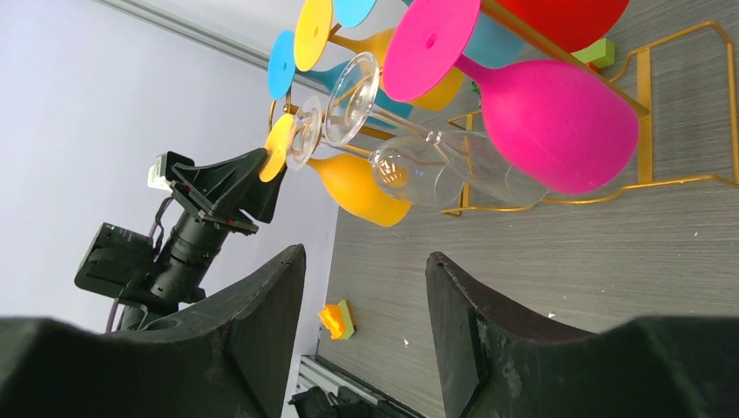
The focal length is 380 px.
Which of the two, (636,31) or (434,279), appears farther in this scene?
(636,31)

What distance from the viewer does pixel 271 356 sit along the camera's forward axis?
9.5cm

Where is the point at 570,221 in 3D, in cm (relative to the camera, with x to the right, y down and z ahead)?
(24.6, 1.4, 46.5)

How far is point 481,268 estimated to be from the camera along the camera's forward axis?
1.834 ft

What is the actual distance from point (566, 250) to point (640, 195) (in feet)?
0.329

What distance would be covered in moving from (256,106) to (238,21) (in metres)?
0.198

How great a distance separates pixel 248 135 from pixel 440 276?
0.903 m

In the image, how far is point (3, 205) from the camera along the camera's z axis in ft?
2.180

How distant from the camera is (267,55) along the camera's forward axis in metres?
0.952

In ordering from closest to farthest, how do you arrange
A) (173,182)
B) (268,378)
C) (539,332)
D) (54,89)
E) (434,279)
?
(539,332), (268,378), (434,279), (173,182), (54,89)

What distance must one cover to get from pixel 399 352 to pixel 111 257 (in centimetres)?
47.6

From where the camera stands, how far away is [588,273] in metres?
0.434

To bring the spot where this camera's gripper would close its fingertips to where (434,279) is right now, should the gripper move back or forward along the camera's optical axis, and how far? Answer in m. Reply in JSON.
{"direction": "back", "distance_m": 0.027}

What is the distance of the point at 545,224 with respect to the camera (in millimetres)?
492

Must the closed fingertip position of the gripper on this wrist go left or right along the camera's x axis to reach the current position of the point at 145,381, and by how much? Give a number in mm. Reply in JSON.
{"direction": "left", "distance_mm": 26}

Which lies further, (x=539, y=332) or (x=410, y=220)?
(x=410, y=220)

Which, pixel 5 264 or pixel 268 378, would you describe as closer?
pixel 268 378

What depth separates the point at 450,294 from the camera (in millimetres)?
99

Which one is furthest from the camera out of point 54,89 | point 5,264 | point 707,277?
point 54,89

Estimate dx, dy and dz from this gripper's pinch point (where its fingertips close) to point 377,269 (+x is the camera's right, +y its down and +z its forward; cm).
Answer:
(1.6, 10.6, 63.2)

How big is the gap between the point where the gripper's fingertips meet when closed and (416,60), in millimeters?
122

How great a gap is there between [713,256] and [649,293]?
0.210 ft

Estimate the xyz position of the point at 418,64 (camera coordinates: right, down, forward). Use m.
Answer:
(0.026, -0.081, 0.208)

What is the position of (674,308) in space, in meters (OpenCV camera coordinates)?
(0.294, 0.096, 0.361)

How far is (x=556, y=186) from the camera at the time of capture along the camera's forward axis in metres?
0.277

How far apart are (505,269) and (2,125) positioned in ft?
2.935

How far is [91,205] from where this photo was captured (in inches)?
29.04
